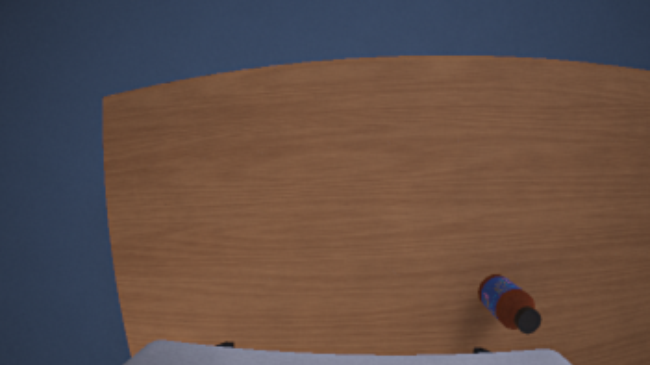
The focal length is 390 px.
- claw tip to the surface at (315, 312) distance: 0.42 m
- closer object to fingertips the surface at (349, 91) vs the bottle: The bottle
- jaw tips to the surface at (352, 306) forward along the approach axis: 0.39 m
